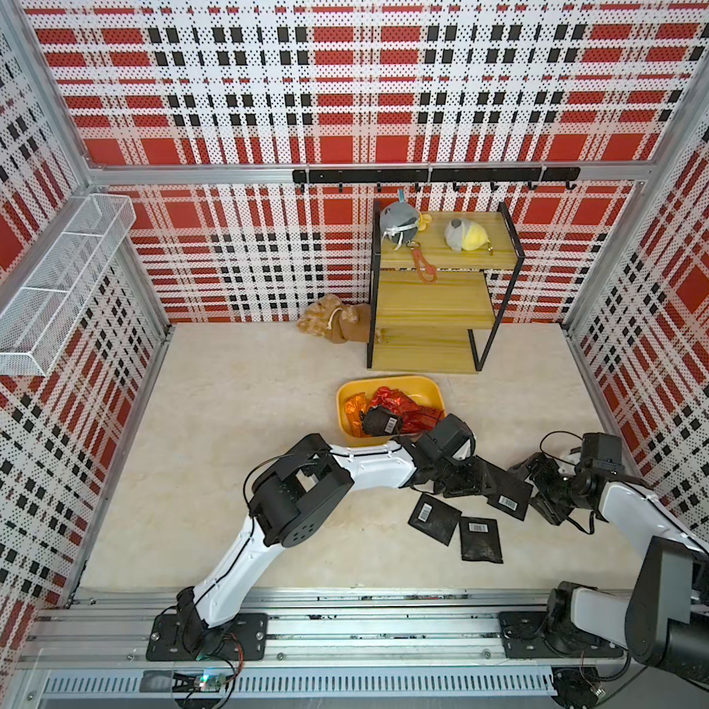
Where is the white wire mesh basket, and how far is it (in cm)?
(28, 338), 69.7 cm
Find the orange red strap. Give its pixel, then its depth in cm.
(429, 273), 86.1 cm
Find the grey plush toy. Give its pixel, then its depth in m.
(399, 221), 0.867 m
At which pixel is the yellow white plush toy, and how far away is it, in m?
(461, 234), 0.866 m
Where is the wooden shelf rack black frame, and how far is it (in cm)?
(438, 279), 84.7 cm
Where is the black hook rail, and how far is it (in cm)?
(303, 175), 89.8 cm
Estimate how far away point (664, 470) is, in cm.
92.4
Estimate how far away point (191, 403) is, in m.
1.085
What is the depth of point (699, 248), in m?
0.830
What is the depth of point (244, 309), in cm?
126.9
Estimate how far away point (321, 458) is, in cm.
59.8
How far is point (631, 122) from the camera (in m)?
0.861
